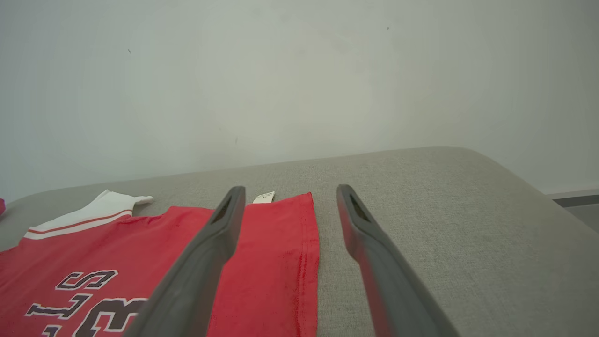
Q1. The surface at x=132, y=287: less than 50 centimeters from camera? Yes or no?
A1. Yes.

Q2. Next: the surface at x=213, y=114 or the surface at x=509, y=272, which is closer to the camera?
A2. The surface at x=509, y=272.

Q3. Is the gap between the camera and the surface at x=252, y=71 smaller than 70 centimeters? Yes or no?
A3. Yes.

Q4. Estimate depth: the surface at x=329, y=228. No need to be exact.
A4. 26 centimeters.

Q5. From this vantage point, how far off is the surface at x=52, y=167? No need to be exact.
A5. 67 centimeters.

Q6. distance from camera to the surface at x=477, y=118? No need to be exact.
A6. 55 centimeters.

Q7. what is distance between the surface at x=252, y=71 and the surface at x=132, y=287
No need to be exact.
A7. 45 centimeters.

Q8. How far is it from the surface at x=52, y=167 over to the surface at x=213, y=114? No need to be exact.
A8. 57 centimeters.

